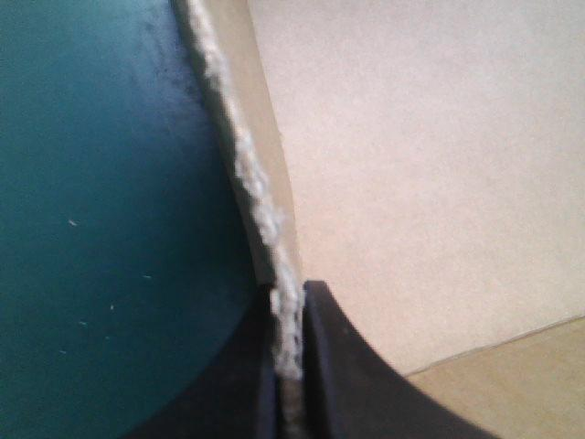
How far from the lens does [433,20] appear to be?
182mm

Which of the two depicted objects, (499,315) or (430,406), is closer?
(430,406)

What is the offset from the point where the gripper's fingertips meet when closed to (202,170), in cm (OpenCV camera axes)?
(-3.5, -4.2, 5.5)

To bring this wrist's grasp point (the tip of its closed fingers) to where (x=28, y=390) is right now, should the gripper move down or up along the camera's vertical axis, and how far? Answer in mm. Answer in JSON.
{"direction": "down", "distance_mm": 44}

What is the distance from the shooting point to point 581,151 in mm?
199

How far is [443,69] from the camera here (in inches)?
7.30

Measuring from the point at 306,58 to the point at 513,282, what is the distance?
0.132 m

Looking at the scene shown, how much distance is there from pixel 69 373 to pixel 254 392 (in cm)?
14.0

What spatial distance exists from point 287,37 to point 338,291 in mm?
103

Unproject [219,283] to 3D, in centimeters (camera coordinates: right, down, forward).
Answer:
(-2.8, 3.5, 18.3)

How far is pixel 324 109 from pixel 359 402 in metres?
0.130

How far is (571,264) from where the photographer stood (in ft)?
0.670

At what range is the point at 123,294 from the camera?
0.580 feet

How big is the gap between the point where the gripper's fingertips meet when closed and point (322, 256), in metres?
0.066

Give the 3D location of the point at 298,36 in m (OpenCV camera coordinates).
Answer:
(0.004, -0.062, 0.174)

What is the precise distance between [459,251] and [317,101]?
8.8 cm

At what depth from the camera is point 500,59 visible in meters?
0.189

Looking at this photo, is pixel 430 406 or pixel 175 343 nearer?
pixel 430 406

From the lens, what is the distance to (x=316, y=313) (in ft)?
0.318

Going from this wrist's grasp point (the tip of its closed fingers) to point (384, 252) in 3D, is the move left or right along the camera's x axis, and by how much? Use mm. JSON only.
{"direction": "right", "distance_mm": 38}

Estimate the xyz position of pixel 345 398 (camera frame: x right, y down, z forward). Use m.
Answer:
(0.008, 0.030, 0.068)

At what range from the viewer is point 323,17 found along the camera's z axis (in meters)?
0.174

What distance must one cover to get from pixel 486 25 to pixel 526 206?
78 millimetres

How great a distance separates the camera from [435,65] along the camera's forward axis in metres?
0.185

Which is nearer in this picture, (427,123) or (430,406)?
(430,406)
